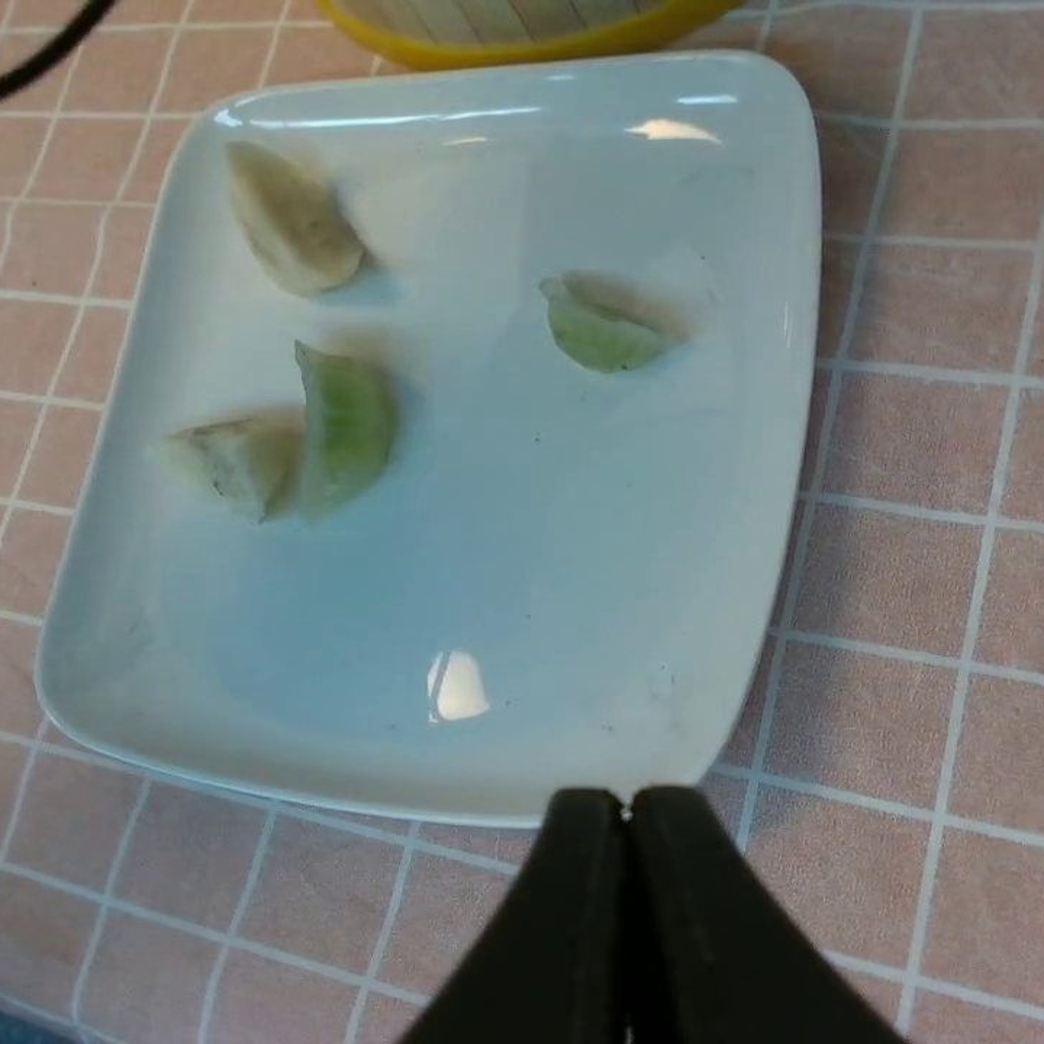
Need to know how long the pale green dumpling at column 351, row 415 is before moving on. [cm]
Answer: Physically, the pale green dumpling at column 351, row 415 is about 4.5 cm in length.
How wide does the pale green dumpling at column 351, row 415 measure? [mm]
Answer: The width across the pale green dumpling at column 351, row 415 works out to 28 mm.
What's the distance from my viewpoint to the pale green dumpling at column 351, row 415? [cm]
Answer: The estimated depth of the pale green dumpling at column 351, row 415 from the camera is 40.1 cm.
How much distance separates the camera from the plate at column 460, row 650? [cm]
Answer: The camera is separated from the plate at column 460, row 650 by 38.3 cm.
